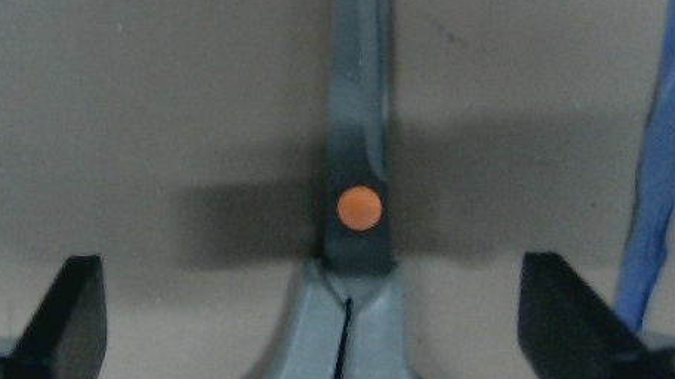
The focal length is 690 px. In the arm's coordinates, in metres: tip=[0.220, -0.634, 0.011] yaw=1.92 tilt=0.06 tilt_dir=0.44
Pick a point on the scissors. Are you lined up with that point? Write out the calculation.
Scissors: pixel (356, 114)
Spot straight below the gripper: (311, 261)
Gap right in the image ≈ 0.009 m
Gap up in the image ≈ 0.035 m
Image right, in the arm's axes = (cos(yaw), sin(yaw)) = (cos(1.92), sin(1.92)) = (-0.342, 0.940)
Image up, in the arm's axes = (-sin(yaw), cos(yaw)) = (-0.940, -0.342)
Move = gap right * image right + gap up * image up = 0.009 * (-0.342, 0.940) + 0.035 * (-0.940, -0.342) = (-0.036, -0.004) m
Target = tip + move = (0.220, -0.634) + (-0.036, -0.004) = (0.184, -0.638) m
Distance to move = sqrt((-0.036)^2 + (-0.004)^2) = 0.036 m
Lined up (within 0.02 m)? 0.036 >= 0.02, so no
